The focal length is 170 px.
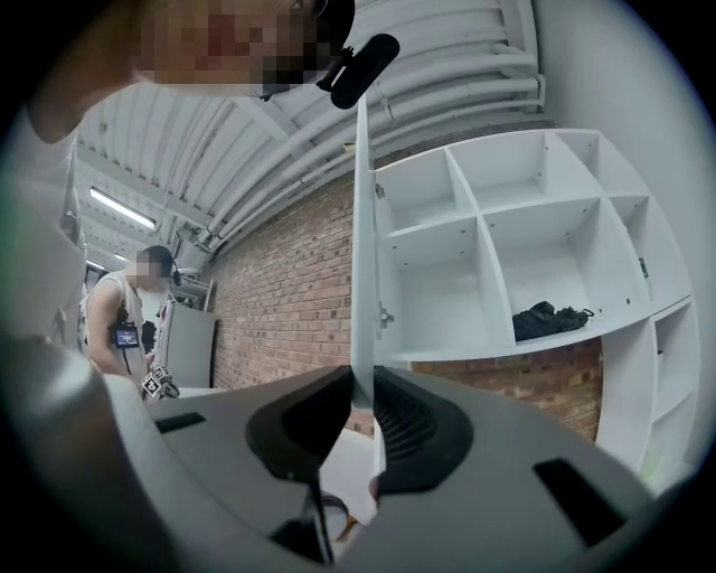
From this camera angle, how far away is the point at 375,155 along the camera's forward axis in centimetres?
108.1

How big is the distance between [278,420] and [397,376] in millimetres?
69

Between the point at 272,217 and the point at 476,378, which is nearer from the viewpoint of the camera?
the point at 476,378

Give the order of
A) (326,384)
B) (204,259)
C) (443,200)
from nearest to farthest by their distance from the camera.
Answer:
(326,384) < (443,200) < (204,259)

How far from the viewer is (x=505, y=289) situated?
0.28 meters

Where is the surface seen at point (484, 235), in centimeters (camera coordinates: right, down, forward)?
(28.6, -11.4, 32.9)

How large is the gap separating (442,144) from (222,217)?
2167 millimetres

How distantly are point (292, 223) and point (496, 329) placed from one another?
4.932ft

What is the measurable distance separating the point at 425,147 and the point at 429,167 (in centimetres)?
64.9

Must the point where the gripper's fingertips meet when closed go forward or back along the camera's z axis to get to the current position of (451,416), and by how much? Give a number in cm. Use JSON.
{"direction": "back", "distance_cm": 5.6}

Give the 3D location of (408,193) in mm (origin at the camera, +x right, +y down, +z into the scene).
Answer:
(206, -391, 650)

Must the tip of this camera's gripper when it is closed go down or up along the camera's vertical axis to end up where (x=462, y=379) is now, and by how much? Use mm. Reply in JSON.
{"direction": "down", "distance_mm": 285}

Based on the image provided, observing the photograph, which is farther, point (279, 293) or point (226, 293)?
point (226, 293)

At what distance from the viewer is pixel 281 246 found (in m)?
1.31

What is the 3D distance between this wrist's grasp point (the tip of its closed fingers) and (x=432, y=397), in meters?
0.06

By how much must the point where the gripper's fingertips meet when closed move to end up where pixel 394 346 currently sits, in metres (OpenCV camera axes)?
(0.104, 0.121, 0.353)

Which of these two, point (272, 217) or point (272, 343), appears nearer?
point (272, 343)

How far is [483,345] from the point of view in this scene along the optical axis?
17.55 inches

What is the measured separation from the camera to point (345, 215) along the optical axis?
104.4cm

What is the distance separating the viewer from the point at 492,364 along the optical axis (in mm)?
467

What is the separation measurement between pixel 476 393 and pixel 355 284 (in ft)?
0.32

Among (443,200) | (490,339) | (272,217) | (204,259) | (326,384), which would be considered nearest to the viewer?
(326,384)

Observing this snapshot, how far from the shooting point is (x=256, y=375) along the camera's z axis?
40.58 inches

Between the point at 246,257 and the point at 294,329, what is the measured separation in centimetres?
123.1

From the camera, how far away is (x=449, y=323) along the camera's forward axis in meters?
0.52

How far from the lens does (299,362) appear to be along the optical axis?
87.7cm

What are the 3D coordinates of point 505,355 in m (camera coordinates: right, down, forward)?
(0.273, 0.133, 0.247)
